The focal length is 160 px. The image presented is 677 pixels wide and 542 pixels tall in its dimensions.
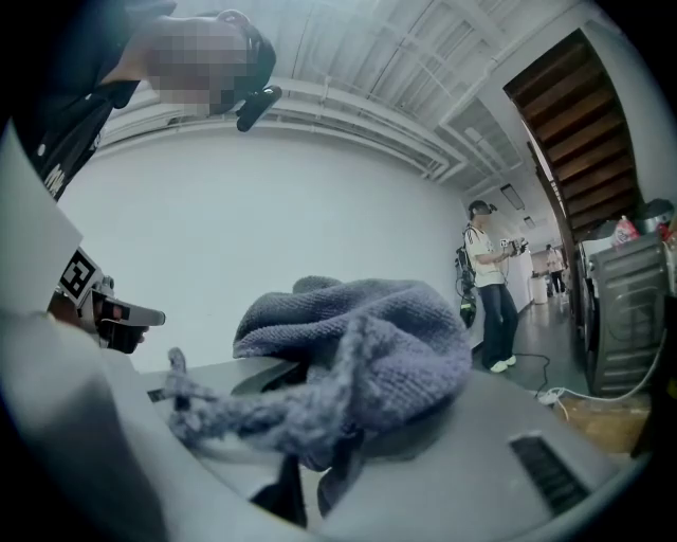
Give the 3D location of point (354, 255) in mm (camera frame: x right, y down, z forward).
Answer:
(80, -90, 1134)

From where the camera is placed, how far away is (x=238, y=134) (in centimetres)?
100.8

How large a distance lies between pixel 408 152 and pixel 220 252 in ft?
6.500

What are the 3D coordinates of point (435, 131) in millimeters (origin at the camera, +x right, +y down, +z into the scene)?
(918, -1372, 1176)

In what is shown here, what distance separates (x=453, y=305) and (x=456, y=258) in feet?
1.761

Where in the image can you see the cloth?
(360,348)

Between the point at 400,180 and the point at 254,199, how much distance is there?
1449mm

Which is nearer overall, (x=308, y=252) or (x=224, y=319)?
(x=224, y=319)

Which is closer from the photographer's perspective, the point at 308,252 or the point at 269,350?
the point at 269,350

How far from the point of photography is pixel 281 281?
915mm

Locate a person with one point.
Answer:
(488,285)

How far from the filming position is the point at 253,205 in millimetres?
946

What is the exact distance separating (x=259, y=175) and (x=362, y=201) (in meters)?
0.837

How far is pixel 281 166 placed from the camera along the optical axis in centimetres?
108.7

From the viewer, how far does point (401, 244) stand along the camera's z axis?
133.1 cm

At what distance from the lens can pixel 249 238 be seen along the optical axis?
0.895m

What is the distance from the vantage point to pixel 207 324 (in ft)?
2.276

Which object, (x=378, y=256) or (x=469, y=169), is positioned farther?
(x=469, y=169)

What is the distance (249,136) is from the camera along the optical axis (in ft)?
3.414
